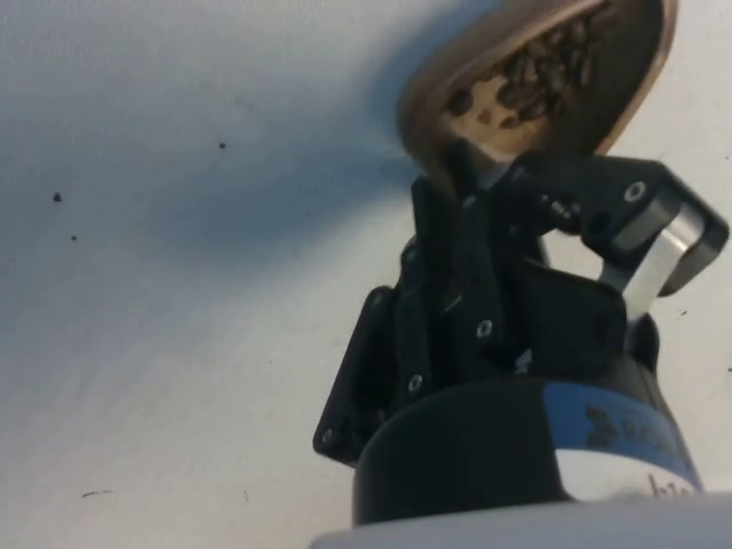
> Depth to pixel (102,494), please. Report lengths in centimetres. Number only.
37.1
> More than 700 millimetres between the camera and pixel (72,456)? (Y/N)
N.
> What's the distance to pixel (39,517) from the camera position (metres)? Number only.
0.375
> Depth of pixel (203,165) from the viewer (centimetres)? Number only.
24.9
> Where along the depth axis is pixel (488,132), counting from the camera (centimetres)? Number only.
24.9
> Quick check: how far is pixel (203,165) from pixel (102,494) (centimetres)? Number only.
21.2
